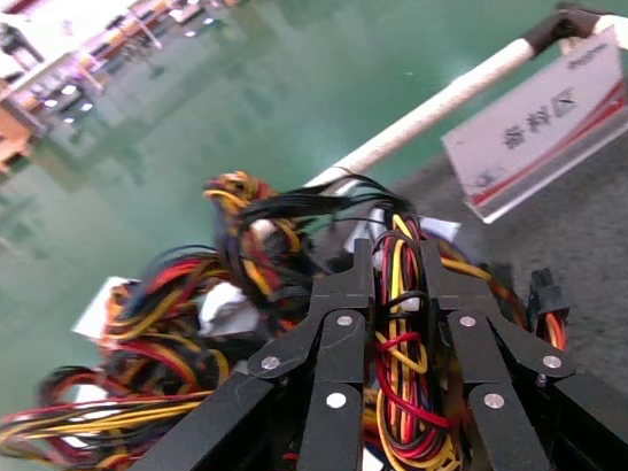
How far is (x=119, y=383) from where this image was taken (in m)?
0.34

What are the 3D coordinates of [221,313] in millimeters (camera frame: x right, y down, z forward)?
(-63, 53, 349)

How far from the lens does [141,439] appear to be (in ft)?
0.94

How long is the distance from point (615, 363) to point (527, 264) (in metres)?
0.13

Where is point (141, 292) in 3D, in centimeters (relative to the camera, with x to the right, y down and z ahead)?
(-10.9, 3.7, 33.0)

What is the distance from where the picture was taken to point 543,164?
0.55 metres

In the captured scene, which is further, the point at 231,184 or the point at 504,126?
the point at 504,126

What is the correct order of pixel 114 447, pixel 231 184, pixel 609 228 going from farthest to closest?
pixel 609 228 > pixel 231 184 > pixel 114 447

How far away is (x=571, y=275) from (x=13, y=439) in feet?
1.46

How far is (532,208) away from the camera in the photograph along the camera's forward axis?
530 mm

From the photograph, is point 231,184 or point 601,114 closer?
point 231,184

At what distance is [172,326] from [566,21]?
583 millimetres

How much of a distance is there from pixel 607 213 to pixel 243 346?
0.38m

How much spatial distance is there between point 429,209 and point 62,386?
1.415ft

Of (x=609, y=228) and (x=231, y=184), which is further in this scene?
(x=609, y=228)

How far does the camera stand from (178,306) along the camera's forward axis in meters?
0.34

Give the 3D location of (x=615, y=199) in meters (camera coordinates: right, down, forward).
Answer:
(0.306, -0.037, 0.481)

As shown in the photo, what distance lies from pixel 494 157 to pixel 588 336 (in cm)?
21.2

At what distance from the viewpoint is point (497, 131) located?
20.04 inches

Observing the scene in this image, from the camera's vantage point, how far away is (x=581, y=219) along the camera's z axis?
487 millimetres

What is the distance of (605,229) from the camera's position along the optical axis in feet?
1.52

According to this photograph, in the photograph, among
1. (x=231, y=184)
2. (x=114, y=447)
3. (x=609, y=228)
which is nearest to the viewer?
(x=114, y=447)

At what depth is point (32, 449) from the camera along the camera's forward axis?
283 millimetres
